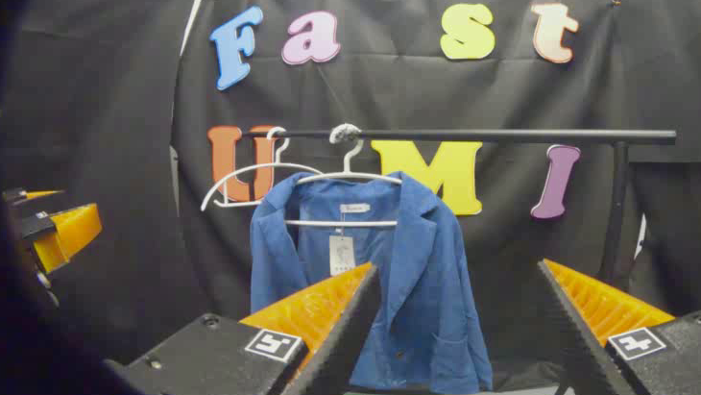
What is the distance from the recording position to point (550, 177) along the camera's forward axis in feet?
2.88

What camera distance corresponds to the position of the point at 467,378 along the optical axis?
539 mm

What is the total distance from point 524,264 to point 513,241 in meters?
0.12

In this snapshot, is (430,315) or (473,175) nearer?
(430,315)

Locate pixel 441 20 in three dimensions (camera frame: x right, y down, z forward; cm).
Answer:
(28.3, -71.1, 89.8)

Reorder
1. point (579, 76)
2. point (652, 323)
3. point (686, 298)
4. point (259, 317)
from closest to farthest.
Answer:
point (652, 323)
point (259, 317)
point (686, 298)
point (579, 76)

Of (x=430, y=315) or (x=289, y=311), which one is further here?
(x=430, y=315)

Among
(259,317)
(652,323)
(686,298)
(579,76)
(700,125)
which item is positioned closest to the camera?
(652,323)

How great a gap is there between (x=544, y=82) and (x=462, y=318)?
2.988 feet

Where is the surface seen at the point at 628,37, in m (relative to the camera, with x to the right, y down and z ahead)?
(0.969, -0.649, 0.627)

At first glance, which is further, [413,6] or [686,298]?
[413,6]

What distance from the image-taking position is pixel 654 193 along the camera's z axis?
2.052 feet

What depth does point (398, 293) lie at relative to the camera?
1.740 ft

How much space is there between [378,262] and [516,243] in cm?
63.1

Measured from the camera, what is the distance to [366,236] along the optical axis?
58.5 cm

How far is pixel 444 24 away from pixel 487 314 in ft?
4.09

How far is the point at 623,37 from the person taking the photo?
656 mm

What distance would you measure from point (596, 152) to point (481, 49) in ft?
1.98

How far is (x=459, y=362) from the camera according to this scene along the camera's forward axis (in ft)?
1.78

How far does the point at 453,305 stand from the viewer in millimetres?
546

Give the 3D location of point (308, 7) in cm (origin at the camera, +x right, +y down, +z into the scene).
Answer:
(-22.1, -77.9, 96.5)

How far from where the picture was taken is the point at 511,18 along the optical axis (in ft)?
2.75

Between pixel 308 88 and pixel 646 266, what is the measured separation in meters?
1.41
